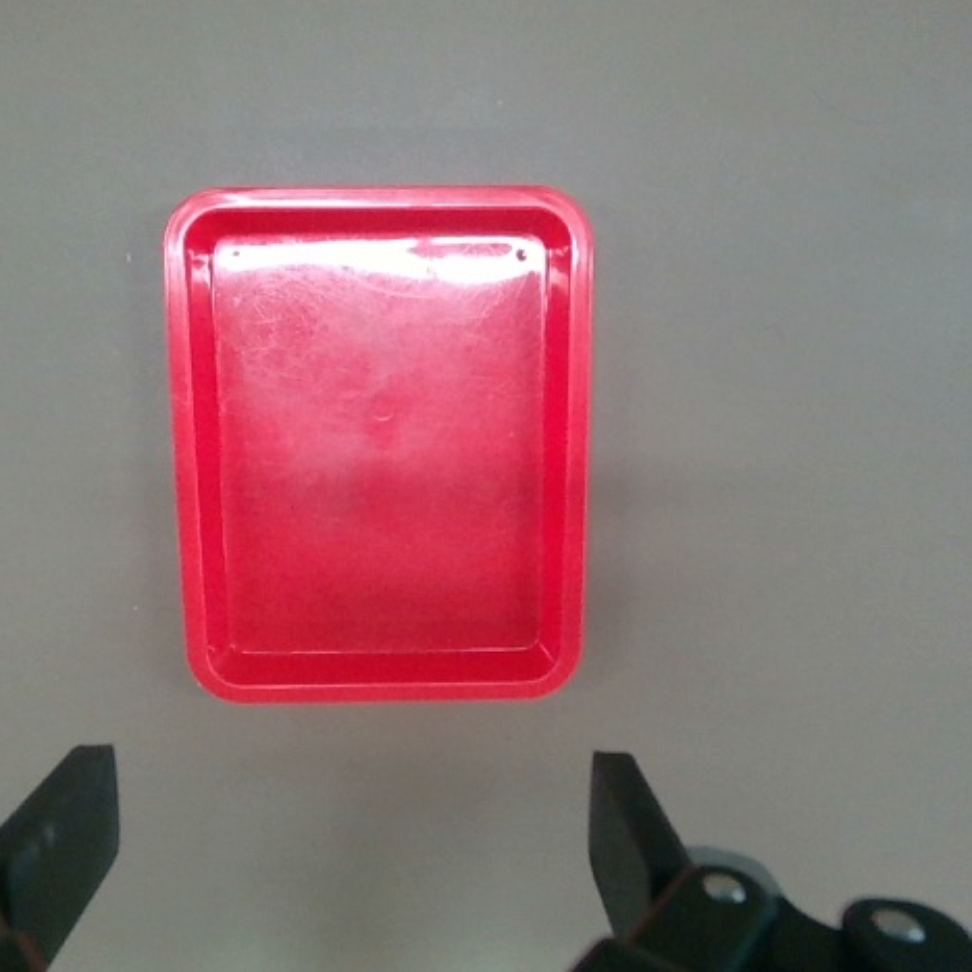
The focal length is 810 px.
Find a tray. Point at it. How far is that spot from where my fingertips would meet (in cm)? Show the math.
Where the fingertips would meet: at (362, 769), depth ≈ 16.4 cm
Tray: at (379, 346), depth ≈ 53.2 cm
Ahead = object depth − fingertip depth = 53.2 − 16.4 = 36.8 cm
Right of the fingertips ≈ -1.3 cm
Down from the fingertips ≈ -14.5 cm
Distance = √(ahead² + right² + down²) = √(36.8² + (-1.3)² + (-14.5)²) = 39.6 cm
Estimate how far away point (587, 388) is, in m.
0.514
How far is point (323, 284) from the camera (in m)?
0.525
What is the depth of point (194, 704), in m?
0.574
